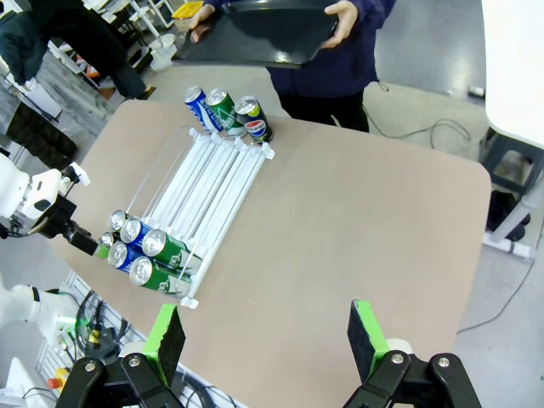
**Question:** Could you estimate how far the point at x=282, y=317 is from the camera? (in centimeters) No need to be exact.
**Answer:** 53 cm.

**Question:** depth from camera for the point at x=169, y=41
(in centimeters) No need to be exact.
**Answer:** 269 cm.

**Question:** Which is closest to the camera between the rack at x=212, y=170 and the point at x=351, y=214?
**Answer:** The point at x=351, y=214.

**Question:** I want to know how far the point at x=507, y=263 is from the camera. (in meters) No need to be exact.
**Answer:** 1.17 m.

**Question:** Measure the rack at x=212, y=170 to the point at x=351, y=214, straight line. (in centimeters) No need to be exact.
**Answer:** 34 cm.

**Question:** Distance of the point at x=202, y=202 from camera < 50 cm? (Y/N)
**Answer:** N.

